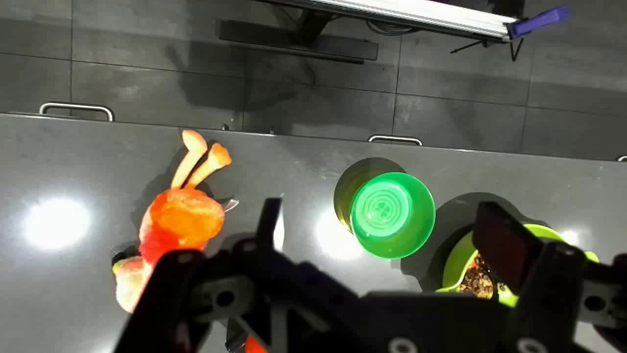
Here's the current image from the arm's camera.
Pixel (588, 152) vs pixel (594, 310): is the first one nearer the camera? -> no
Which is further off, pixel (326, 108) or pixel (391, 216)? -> pixel (326, 108)
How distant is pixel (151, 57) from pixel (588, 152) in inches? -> about 70.2 in
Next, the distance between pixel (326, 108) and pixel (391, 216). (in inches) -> about 34.1 in
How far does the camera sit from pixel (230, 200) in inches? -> about 19.4 in
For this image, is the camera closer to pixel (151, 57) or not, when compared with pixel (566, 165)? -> no
